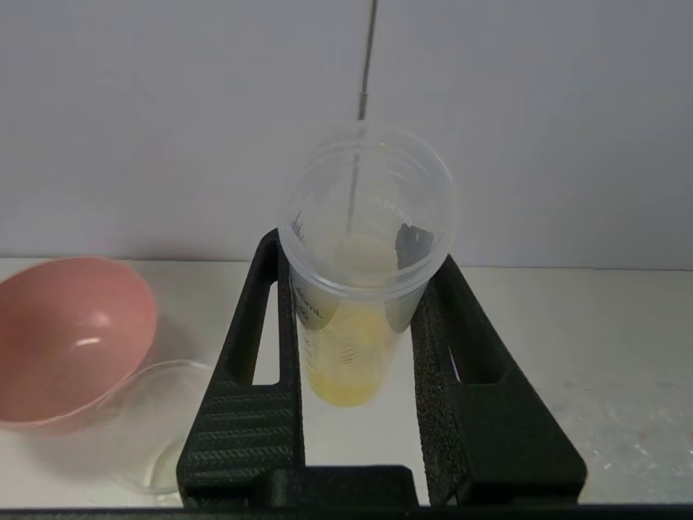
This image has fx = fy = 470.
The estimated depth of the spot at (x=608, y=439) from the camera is 15.8 inches.
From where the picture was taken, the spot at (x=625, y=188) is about 17.5 inches away.
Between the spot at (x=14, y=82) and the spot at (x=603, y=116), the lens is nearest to the spot at (x=14, y=82).
